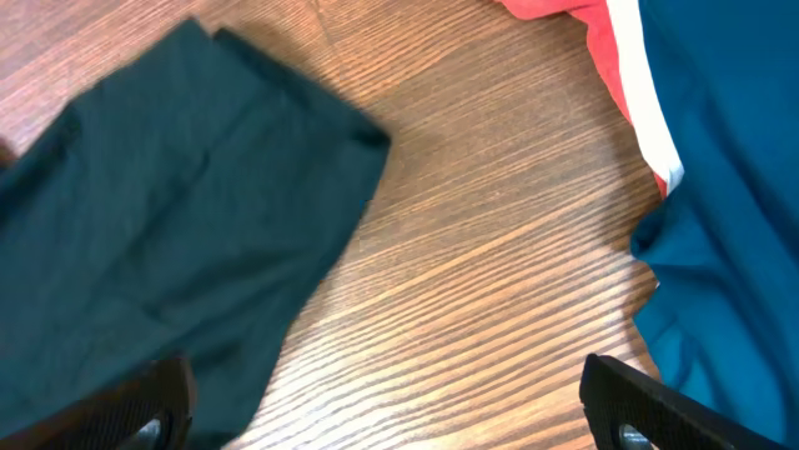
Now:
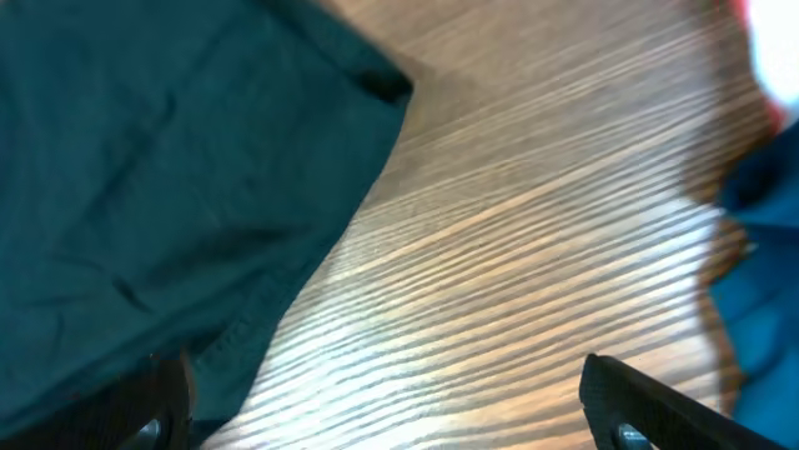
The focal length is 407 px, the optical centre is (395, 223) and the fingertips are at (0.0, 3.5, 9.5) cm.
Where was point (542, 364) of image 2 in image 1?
[507, 389]
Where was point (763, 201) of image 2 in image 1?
[655, 246]
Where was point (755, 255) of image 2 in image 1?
[659, 290]
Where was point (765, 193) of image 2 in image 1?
[656, 239]
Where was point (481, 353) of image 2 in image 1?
[456, 380]
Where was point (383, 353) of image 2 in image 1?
[374, 382]
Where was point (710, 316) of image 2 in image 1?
[636, 342]
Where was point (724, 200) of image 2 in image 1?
[632, 248]
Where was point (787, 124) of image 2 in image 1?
[670, 189]
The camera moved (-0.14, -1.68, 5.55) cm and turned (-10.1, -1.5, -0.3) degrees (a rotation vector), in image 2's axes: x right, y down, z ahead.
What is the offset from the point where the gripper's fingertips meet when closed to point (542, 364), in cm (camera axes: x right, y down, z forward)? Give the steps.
Same point in image 1: (507, 389)
Lens distortion: small
Corrected for the turn = (507, 389) rotated by (10.1, 1.5, 0.3) degrees = (512, 312)
Shift in y = 312 - 364 = -52 px
Pixels from centre = 312 - 223 = 89 px
Depth = (focal length * move down - pixels from centre * move ahead) / shift = (407 * (-1.68) - 89 * 5.55) / (-52) = (-683.76 - 493.95) / (-52) = -1177.71 / (-52) = 22.6 cm
Right of the camera = (x - centre x) * depth / focal length = (542 - 395) * 22.6 / 407 = 8.2 cm
Down from the camera = (y - centre y) * depth / focal length = (364 - 223) * 22.6 / 407 = 7.8 cm
Offset = (right, down, depth) - fingertips = (8.2, 7.8, 22.6) - (0.0, 3.5, 9.5) = (8.2, 4.3, 13.1) cm
Would the fingertips close on that exact spot? no
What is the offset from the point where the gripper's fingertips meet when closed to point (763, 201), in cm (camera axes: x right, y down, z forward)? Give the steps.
Same point in image 1: (655, 246)
Lens distortion: small
Corrected for the turn = (655, 246) rotated by (10.1, 1.5, 0.3) degrees = (672, 175)
Shift in x = 672 - 763 = -91 px
Pixels from centre = 672 - 395 = 277 px
Depth = (focal length * move right - pixels from centre * move ahead) / shift = (407 * (-0.14) - 277 * 5.55) / (-91) = (-56.98 - 1537.35) / (-91) = -1594.33 / (-91) = 17.5 cm
Right of the camera ≈ 16.0 cm
Down from the camera ≈ -1.0 cm
Offset = (right, down, depth) - fingertips = (16.0, -1.0, 17.5) - (0.0, 3.5, 9.5) = (16.0, -4.5, 8.0) cm
Would the fingertips close on that exact spot? no
